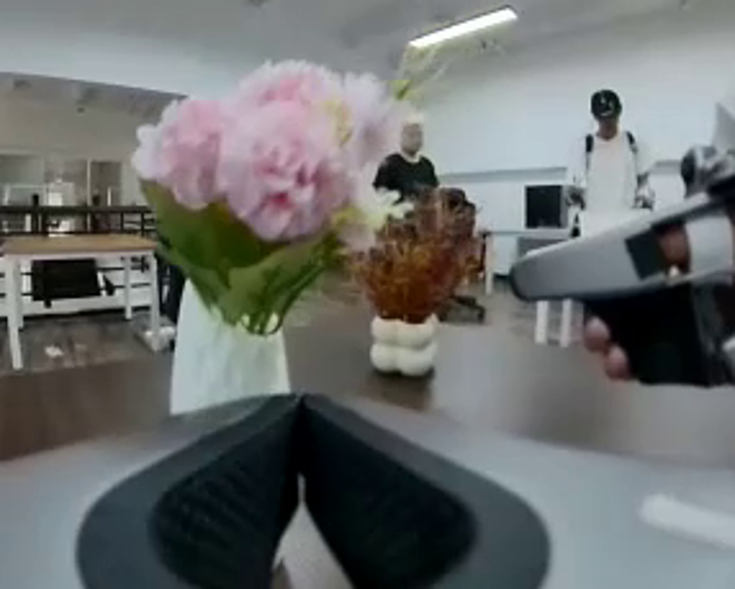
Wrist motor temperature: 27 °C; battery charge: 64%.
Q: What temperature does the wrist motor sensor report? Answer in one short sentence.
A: The wrist motor sensor reports 27 °C.
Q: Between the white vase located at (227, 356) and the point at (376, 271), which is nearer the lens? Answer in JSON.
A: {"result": "white vase located at (227, 356)"}
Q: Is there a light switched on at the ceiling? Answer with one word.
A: Yes
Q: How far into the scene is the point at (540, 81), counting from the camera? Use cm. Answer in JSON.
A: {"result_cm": 409}
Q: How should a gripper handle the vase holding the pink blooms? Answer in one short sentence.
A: Grip the body of the vase gently and keep it upright so that it doesn't tip.
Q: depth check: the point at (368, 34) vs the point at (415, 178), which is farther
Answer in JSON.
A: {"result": "point at (368, 34)"}
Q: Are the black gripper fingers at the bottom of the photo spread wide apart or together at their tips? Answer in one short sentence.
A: The fingers are together at their tips.
